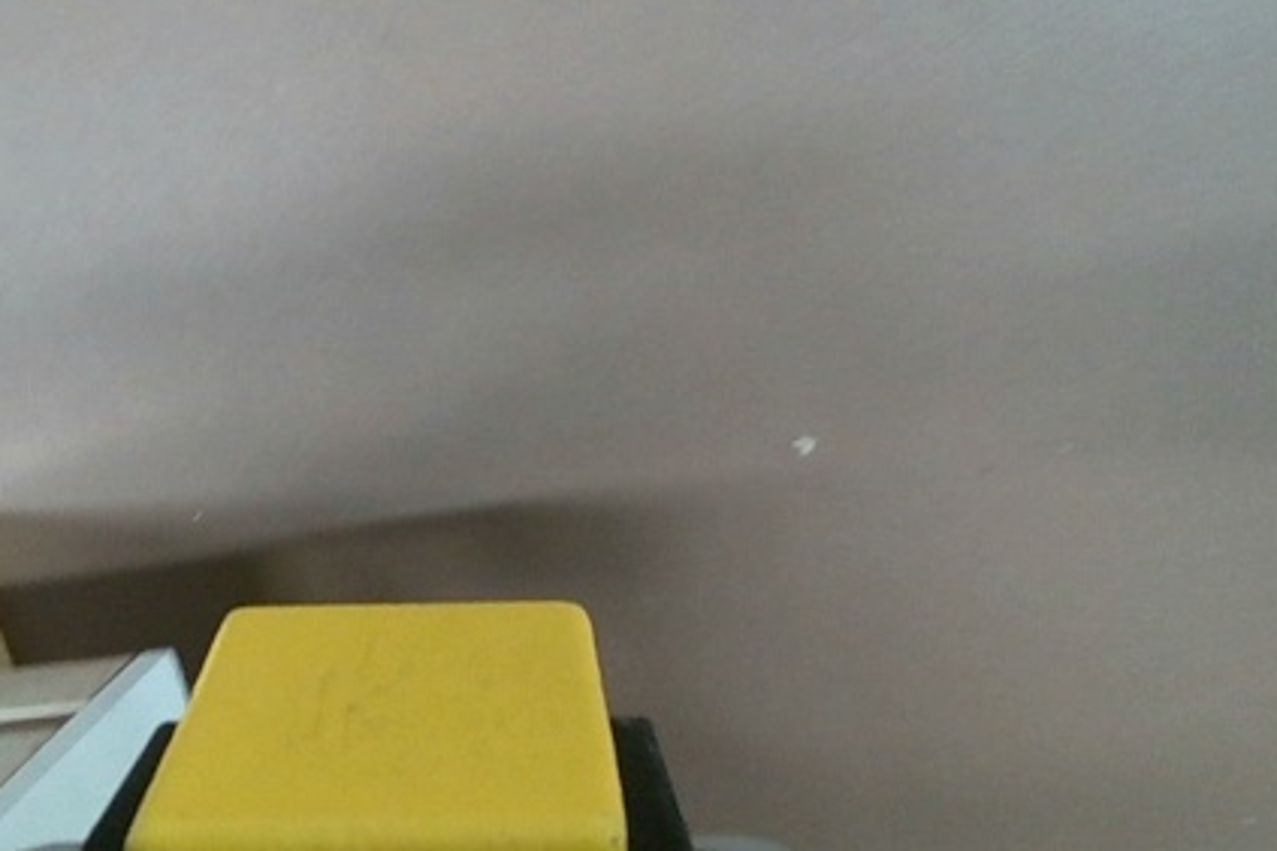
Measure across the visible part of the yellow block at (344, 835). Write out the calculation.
Real size ≈ 4.8 cm
Endpoints: (131, 835), (623, 835)
Apparent size = 623 - 131 = 492 px
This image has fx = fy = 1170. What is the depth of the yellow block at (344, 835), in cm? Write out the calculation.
Distance = focal length · real size / apparent size = 1170 · 4.8 / 492 = 11.4 cm
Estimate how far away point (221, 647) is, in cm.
14.7
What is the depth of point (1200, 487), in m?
0.311
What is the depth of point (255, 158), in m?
0.366
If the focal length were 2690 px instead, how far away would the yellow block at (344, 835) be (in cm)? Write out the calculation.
Distance = focal length · real size / apparent size = 2690 · 4.8 / 492 = 26.2 cm
